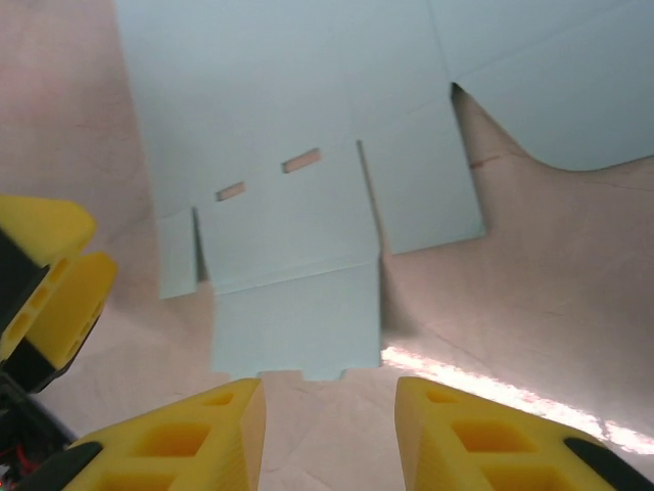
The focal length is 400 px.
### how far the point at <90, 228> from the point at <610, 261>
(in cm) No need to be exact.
18 cm.

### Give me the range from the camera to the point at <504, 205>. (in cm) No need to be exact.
12 cm.

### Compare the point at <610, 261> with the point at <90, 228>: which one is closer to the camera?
The point at <610, 261>.

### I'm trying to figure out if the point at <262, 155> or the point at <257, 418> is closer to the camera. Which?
The point at <257, 418>.

